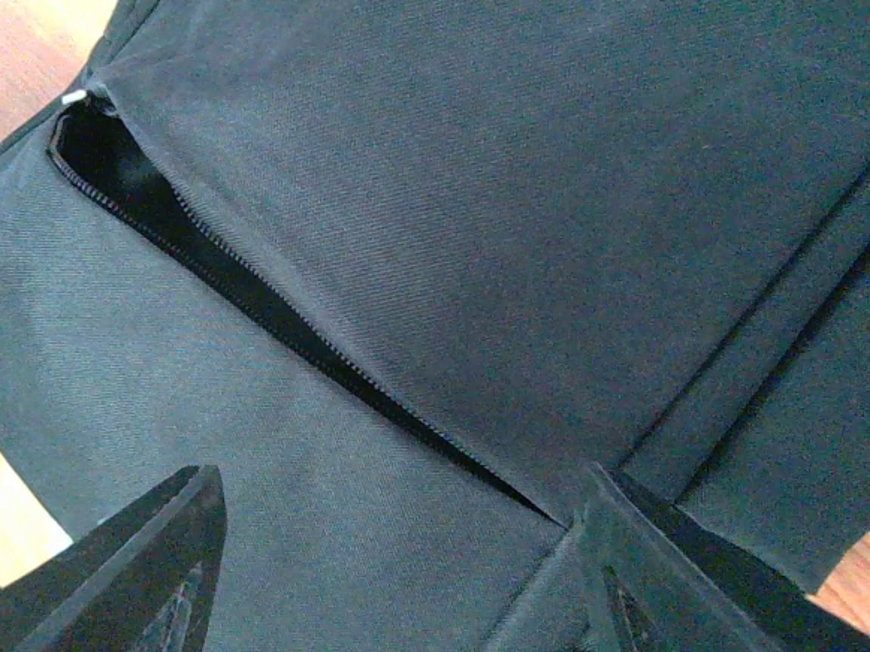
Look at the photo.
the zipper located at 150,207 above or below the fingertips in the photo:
above
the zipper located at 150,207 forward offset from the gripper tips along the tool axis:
90 millimetres
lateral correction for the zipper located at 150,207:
left
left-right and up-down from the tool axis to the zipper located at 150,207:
left 73 millimetres, up 21 millimetres
